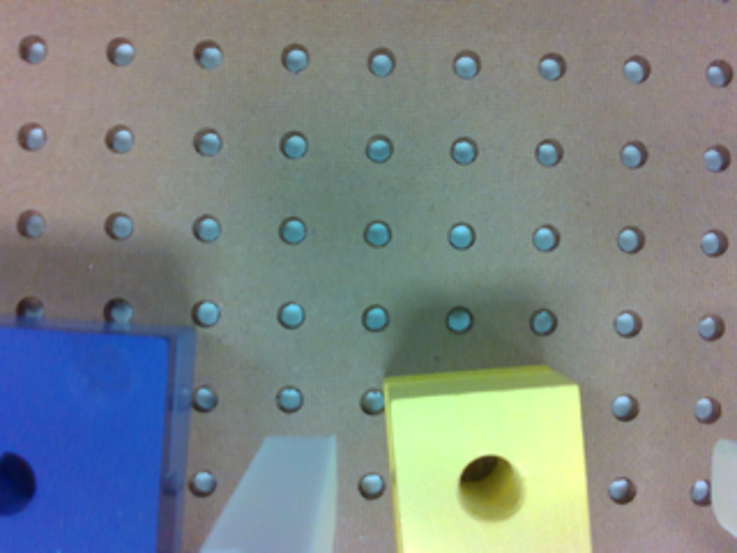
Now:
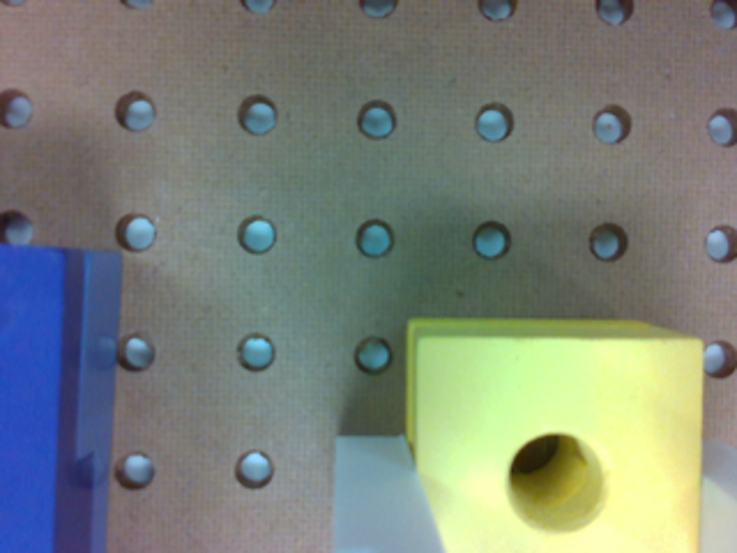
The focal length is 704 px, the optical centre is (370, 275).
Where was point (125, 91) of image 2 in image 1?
[200, 214]
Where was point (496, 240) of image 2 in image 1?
[463, 319]
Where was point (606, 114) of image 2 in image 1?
[543, 229]
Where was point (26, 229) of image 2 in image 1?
[127, 310]
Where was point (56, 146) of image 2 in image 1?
[150, 252]
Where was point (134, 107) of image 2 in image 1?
[204, 223]
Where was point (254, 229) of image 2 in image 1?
[289, 310]
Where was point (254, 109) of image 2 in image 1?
[290, 224]
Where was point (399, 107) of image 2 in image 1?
[393, 225]
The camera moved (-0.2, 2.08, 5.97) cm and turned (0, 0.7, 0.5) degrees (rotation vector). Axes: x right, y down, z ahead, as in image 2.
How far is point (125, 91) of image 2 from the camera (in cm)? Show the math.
Same point in image 1: (200, 214)
Lens distortion: small
Without the rotation = (200, 214) rotated by (0, -0.7, -0.5) degrees = (190, 215)
Disparity in y = 215 - 91 = 124 px
Pixels from centre = 215 - 275 = -60 px
Depth = (focal length · move down - pixels from centre · move ahead) / disparity = (704 · 2.08 - (-60) · 5.97) / 124 = (1464.32 - (-358.2)) / 124 = 1822.52 / 124 = 14.7 cm
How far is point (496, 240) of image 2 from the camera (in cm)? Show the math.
Same point in image 1: (463, 319)
Lens distortion: small
Without the rotation = (463, 319) rotated by (0, -0.7, -0.5) degrees = (455, 318)
Disparity in y = 318 - 240 = 78 px
Pixels from centre = 318 - 275 = 43 px
Depth = (focal length · move down - pixels from centre · move ahead) / disparity = (704 · 2.08 - 43 · 5.97) / 78 = (1464.32 - 256.71) / 78 = 1207.61 / 78 = 15.5 cm
